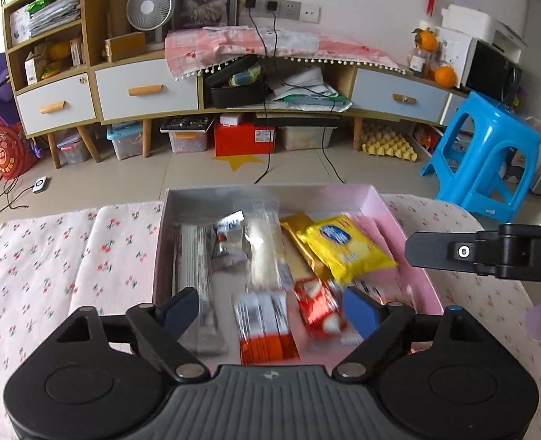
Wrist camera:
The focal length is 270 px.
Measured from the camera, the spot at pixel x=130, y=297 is 235 mm away.
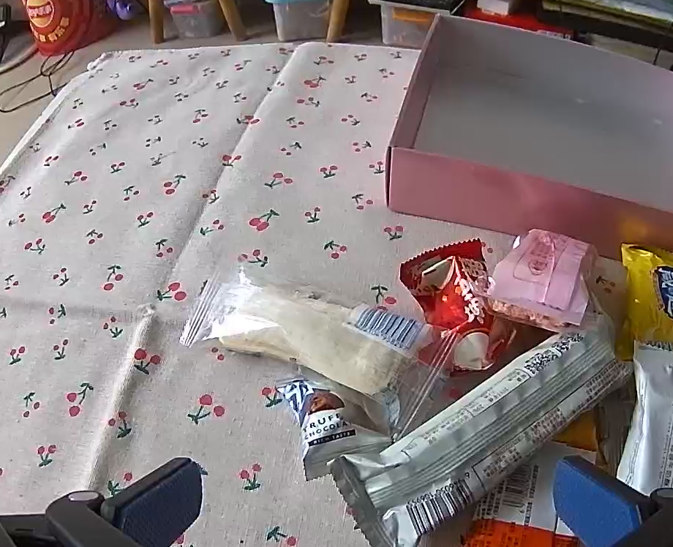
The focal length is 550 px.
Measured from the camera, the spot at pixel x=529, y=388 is 194 mm away.
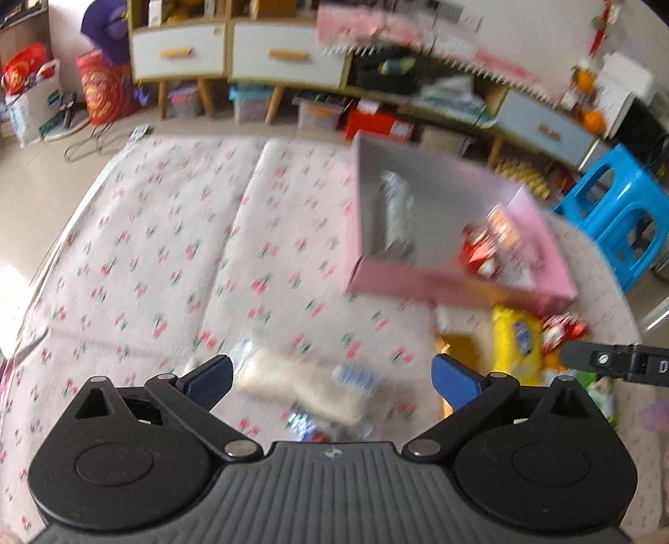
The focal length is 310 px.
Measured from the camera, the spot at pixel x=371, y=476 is 52 mm away.
